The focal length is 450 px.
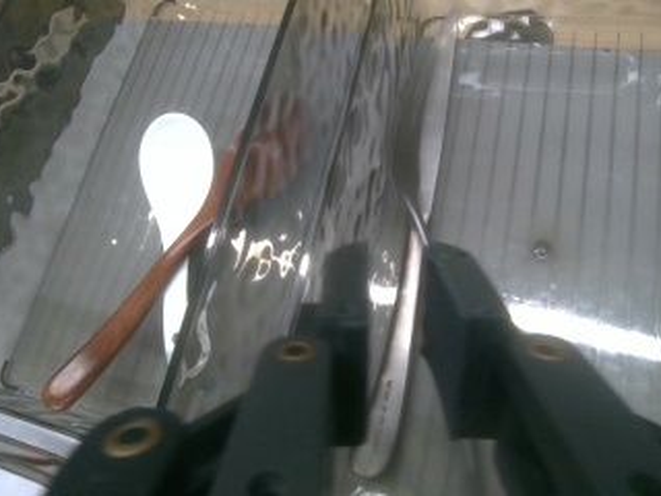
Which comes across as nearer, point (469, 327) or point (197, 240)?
point (469, 327)

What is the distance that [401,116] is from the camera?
0.22 meters

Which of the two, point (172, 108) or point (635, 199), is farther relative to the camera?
point (172, 108)

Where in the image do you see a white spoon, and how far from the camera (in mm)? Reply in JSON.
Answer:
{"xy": [176, 164], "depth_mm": 236}

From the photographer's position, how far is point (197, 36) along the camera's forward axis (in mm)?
287

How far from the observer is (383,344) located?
0.20m

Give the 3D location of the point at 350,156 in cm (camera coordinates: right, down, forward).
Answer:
(0.7, -3.3, 16.1)

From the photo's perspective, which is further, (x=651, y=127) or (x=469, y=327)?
(x=651, y=127)

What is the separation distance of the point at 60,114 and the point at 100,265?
0.10 metres

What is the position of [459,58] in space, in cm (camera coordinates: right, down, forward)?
(6.8, -9.9, 23.2)

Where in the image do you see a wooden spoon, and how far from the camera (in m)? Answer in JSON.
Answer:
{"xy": [141, 300], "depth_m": 0.213}

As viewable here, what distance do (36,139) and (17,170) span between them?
0.069 ft

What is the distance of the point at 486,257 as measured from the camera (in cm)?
19.8

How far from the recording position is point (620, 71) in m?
0.21

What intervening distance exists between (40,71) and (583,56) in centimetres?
29.3

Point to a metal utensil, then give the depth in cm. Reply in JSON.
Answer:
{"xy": [405, 311], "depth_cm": 19.8}

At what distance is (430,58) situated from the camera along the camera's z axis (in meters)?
0.23

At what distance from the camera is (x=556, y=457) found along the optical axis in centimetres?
5.2

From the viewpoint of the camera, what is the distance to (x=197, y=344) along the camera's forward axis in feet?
0.48

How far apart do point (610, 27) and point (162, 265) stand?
248 millimetres
